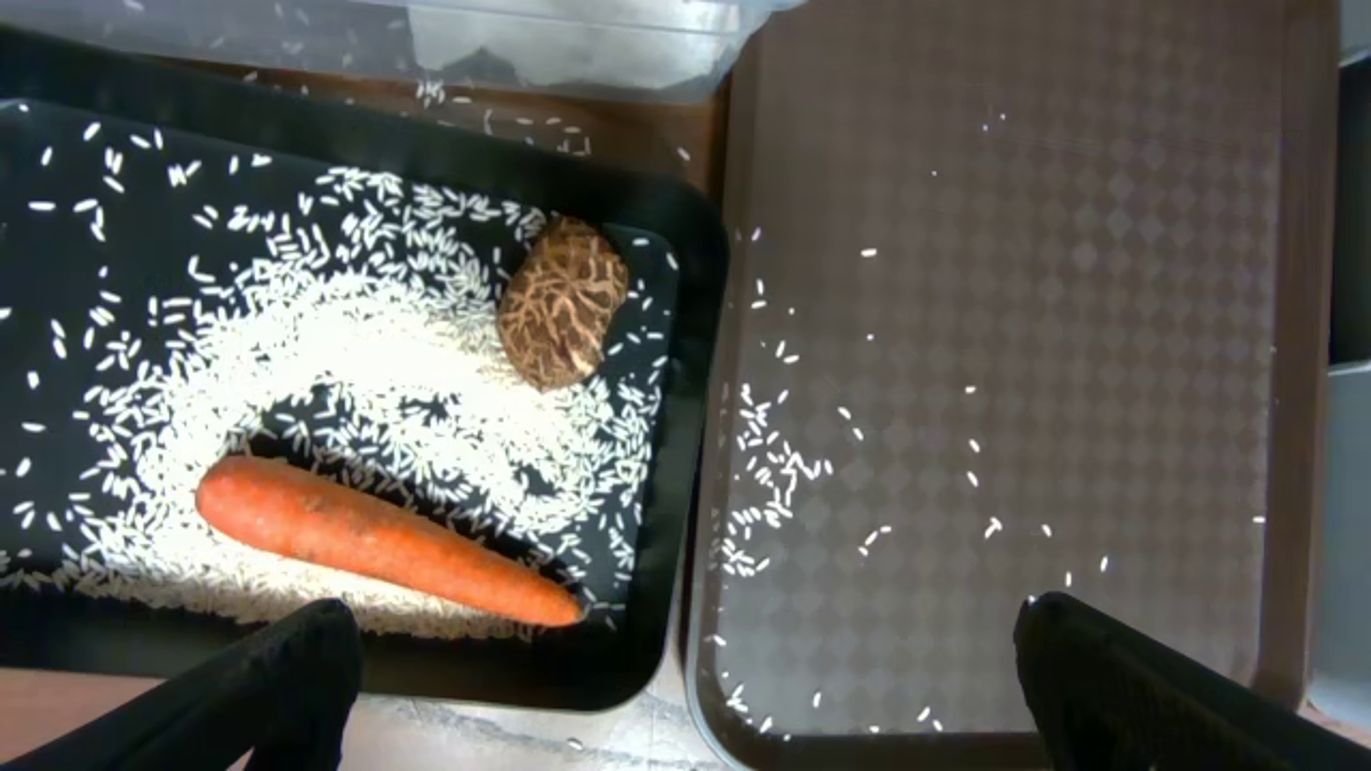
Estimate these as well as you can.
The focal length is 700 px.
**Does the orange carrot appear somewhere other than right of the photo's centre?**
Yes

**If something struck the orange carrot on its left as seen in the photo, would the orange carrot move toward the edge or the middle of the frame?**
The middle

